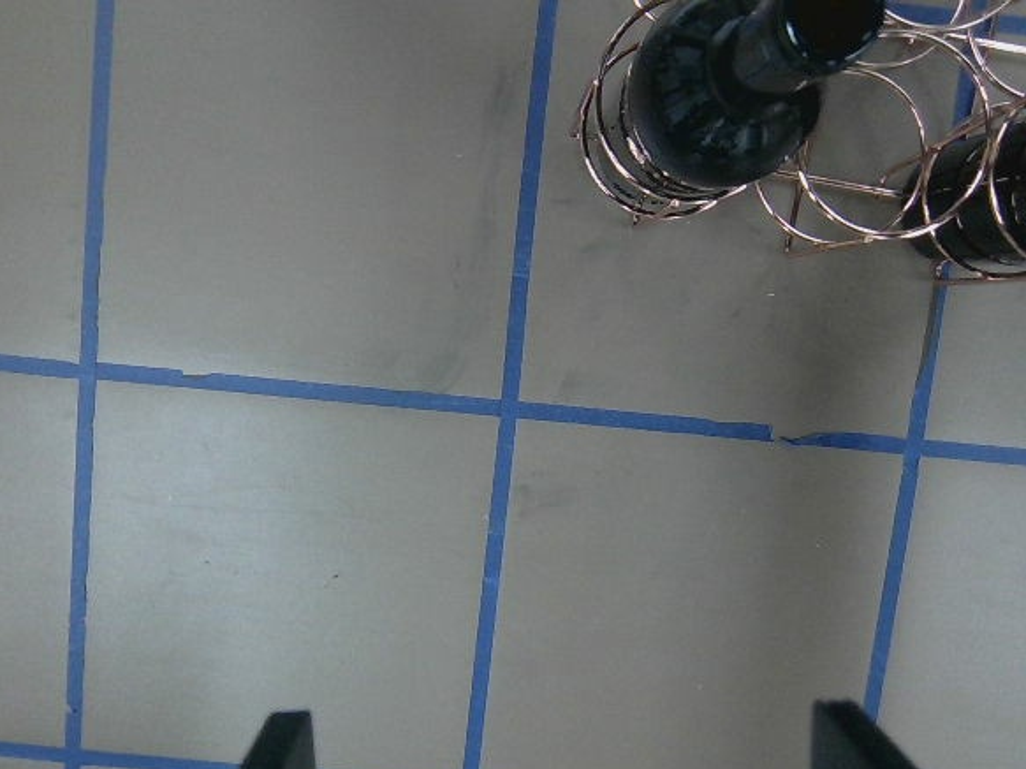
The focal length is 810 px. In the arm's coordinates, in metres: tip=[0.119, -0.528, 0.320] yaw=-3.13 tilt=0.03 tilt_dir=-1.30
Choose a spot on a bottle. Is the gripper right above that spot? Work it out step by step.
Bottle: at (725, 71)
Going straight down, the gripper lands at: (523, 487)
Gap right in the image ≈ 0.063 m
Gap up in the image ≈ 0.164 m
Image right, in the arm's axes = (cos(yaw), sin(yaw)) = (cos(-3.13), sin(-3.13)) = (-1.000, -0.012)
Image up, in the arm's axes = (-sin(yaw), cos(yaw)) = (0.012, -1.000)
Move = gap right × image right + gap up × image up = 0.063 × (-1.000, -0.012) + 0.164 × (0.012, -1.000) = (-0.061, -0.165) m
Target = tip + move = (0.119, -0.528) + (-0.061, -0.165) = (0.058, -0.693) m
Distance to move = √((-0.061)² + (-0.165)²) = 0.176 m
Lined up (within 0.02 m)? 0.176 ≥ 0.02, so no
